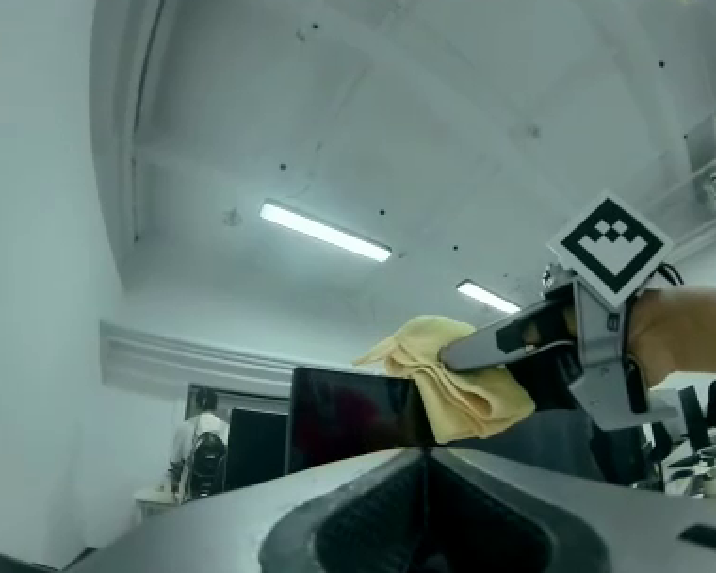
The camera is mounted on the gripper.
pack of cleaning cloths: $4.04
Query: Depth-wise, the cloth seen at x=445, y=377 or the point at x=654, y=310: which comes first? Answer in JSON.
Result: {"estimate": "point at x=654, y=310"}
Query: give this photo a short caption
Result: gripper holding a yellow cloth by a screen
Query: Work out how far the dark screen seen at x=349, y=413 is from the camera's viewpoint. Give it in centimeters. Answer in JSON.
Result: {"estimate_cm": 20}
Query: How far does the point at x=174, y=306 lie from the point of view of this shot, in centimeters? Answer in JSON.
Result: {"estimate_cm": 291}
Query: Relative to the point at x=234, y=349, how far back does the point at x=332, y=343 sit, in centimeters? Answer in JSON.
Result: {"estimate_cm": 88}
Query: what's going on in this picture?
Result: a hand-held gripper with a black and white marker on it is holding a yellow cloth next to a dark screen, in a white room with ceiling lights and a person in the background.
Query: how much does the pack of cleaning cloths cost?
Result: $4.04
